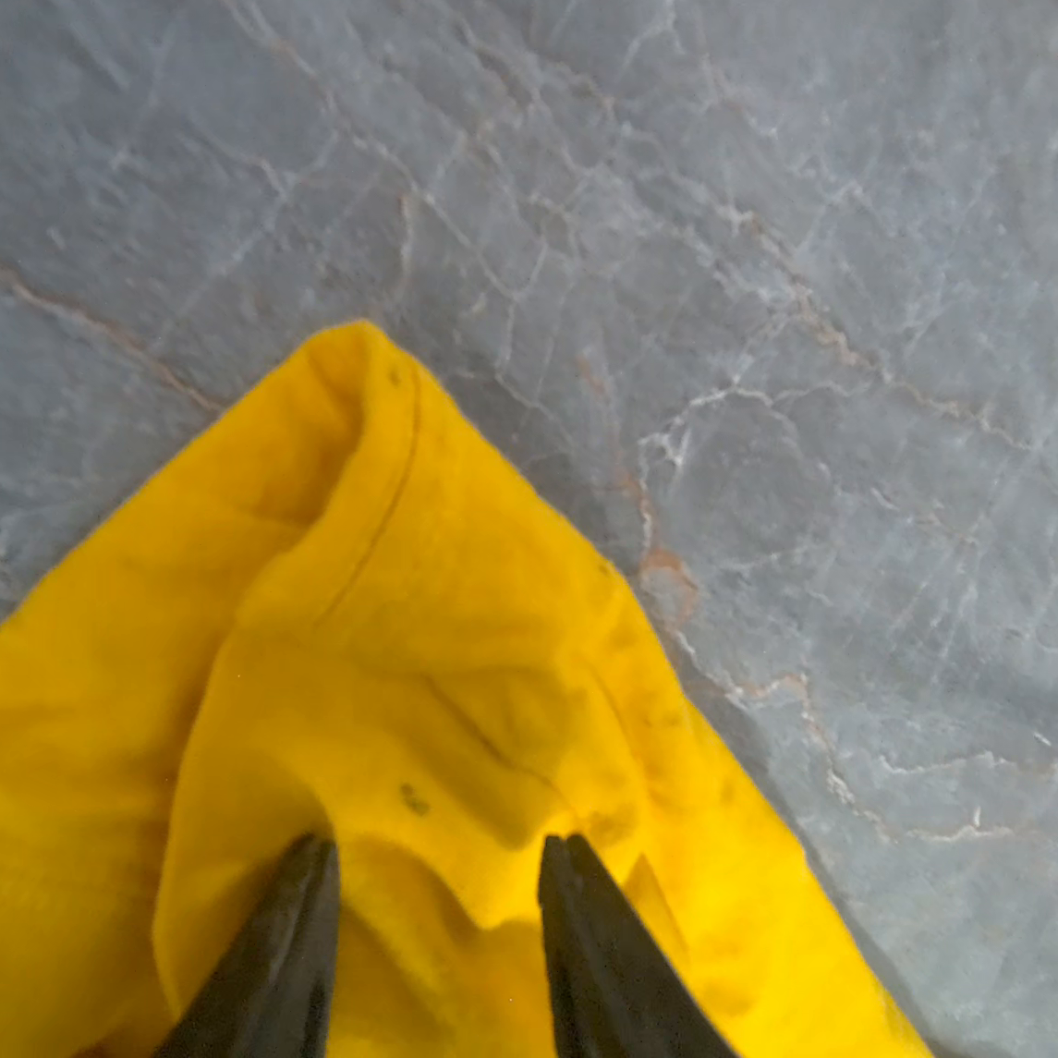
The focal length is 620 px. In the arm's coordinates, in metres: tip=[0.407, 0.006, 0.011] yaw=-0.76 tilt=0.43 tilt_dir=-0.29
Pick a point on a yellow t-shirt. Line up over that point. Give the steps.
Yellow t-shirt: at (420, 621)
Where the gripper would land: (438, 857)
Gap right in the image ≈ -0.002 m
Gap up in the image ≈ 0.037 m
Image right, in the arm's axes = (cos(yaw), sin(yaw)) = (cos(-0.76), sin(-0.76)) = (0.725, -0.689)
Image up, in the arm's axes = (-sin(yaw), cos(yaw)) = (0.689, 0.725)
Move = gap right × image right + gap up × image up = -0.002 × (0.725, -0.689) + 0.037 × (0.689, 0.725) = (0.024, 0.028) m
Goal = tip + move = (0.407, 0.006) + (0.024, 0.028) = (0.431, 0.034) m
Distance to move = √(0.024² + 0.028²) = 0.037 m
Lined up before moving (within 0.02 m)? 0.037 ≥ 0.02, so no
